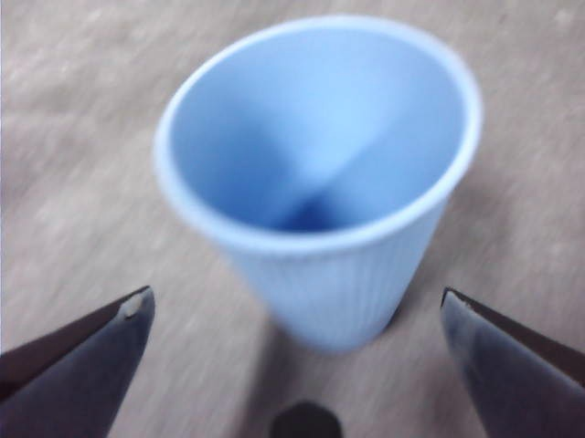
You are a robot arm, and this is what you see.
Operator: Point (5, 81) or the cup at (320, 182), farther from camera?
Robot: point (5, 81)
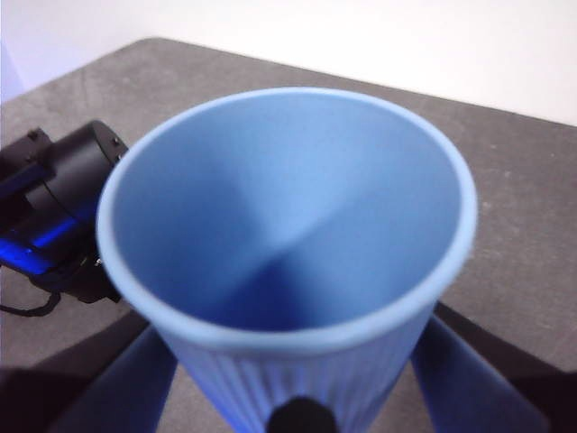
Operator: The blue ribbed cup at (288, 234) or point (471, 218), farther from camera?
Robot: blue ribbed cup at (288, 234)
